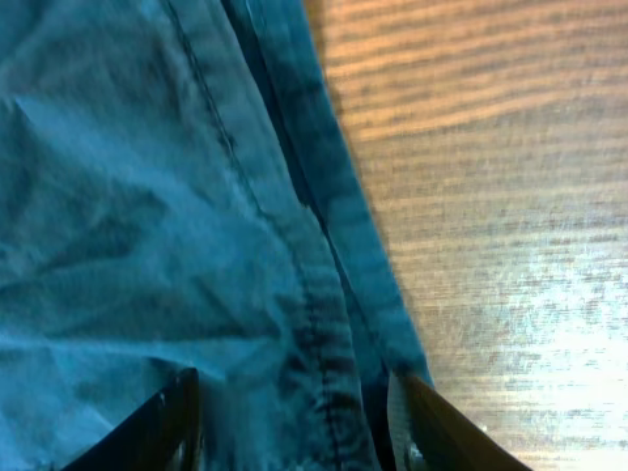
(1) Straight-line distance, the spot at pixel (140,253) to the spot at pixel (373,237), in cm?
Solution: Approx. 6.7 cm.
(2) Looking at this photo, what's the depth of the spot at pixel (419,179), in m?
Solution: Approx. 0.108 m.
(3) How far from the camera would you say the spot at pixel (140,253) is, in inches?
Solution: Approx. 4.8 in.
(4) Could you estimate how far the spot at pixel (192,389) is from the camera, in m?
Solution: Approx. 0.086 m.
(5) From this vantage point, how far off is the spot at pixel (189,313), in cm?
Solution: Approx. 12.6 cm.
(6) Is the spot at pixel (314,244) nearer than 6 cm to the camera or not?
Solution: No.
